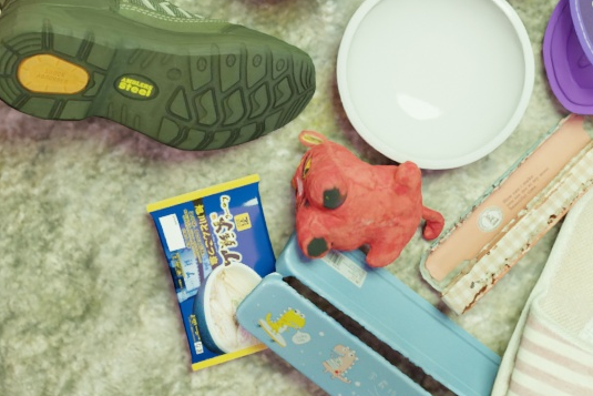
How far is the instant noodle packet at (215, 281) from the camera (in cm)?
79.1
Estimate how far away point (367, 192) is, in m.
0.737
